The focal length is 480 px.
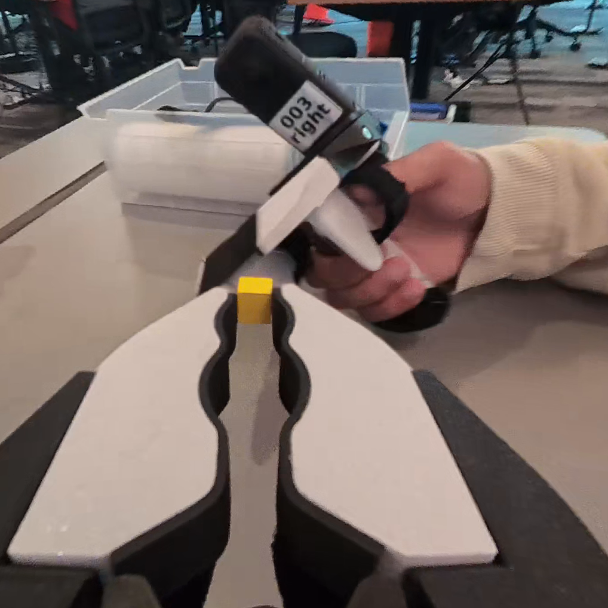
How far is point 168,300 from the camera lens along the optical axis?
378mm

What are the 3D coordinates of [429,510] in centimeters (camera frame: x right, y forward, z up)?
(1.7, 6.9, -3.0)

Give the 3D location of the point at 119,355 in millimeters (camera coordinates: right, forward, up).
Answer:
(-39, 95, -11)

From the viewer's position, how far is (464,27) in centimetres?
360.6

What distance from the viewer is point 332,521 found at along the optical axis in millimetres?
66

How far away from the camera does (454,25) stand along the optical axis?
144.21 inches

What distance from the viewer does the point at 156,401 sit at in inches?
3.32

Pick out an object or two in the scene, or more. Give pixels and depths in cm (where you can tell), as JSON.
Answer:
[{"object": "clear bin", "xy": [183, 127]}, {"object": "small yellow block", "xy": [255, 299], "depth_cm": 13.1}]

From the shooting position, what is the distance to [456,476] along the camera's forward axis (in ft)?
0.245

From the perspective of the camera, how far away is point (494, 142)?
641mm

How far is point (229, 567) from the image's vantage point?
0.213 meters
